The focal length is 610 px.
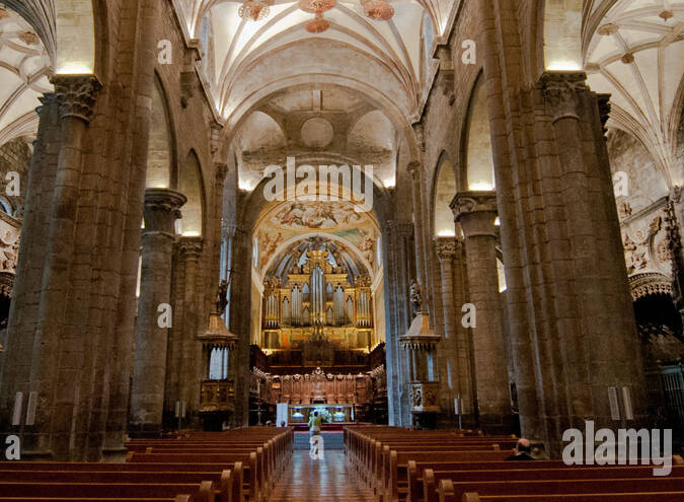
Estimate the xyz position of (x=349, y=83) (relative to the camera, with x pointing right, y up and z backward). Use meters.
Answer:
(0.24, 6.59, -23.63)

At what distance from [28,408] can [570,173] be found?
8.56m

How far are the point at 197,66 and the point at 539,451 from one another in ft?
45.0

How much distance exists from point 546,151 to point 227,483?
23.4ft

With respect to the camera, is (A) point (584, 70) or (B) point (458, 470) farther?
(A) point (584, 70)

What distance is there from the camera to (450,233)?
1900cm

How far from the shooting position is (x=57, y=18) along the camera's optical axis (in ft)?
32.0

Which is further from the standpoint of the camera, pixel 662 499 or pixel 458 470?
pixel 458 470

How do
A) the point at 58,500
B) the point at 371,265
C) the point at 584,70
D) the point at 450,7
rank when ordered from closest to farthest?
the point at 58,500, the point at 584,70, the point at 450,7, the point at 371,265

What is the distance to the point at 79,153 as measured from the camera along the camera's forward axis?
30.7 feet

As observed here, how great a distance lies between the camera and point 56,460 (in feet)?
26.2

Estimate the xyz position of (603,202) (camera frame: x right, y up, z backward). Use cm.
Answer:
(398, 76, -943)

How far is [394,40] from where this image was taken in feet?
69.1

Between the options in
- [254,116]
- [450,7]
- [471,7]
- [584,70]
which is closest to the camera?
[584,70]

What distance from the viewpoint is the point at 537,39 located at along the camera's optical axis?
999cm

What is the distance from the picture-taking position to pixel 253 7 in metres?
19.9

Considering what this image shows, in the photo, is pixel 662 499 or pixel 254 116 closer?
pixel 662 499

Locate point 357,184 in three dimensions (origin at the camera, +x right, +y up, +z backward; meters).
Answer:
(0.71, 3.37, -30.10)

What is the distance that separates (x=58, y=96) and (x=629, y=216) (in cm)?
1729

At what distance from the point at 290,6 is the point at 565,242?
582 inches

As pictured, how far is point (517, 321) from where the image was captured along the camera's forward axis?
987 cm

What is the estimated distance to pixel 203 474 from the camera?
530 centimetres

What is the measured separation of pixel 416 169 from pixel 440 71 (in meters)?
4.83
